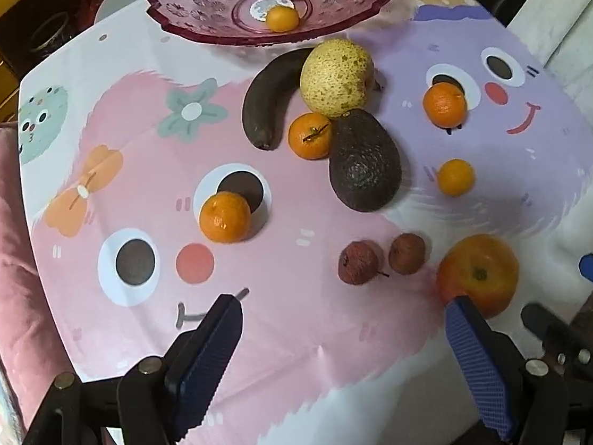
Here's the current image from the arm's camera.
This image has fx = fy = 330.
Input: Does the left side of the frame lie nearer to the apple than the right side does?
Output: No
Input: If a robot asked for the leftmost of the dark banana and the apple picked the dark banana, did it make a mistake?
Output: No
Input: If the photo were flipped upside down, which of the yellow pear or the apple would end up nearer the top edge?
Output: The apple
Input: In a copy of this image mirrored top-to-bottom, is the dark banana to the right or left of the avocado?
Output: Left
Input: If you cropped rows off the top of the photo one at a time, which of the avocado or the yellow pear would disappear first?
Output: The yellow pear
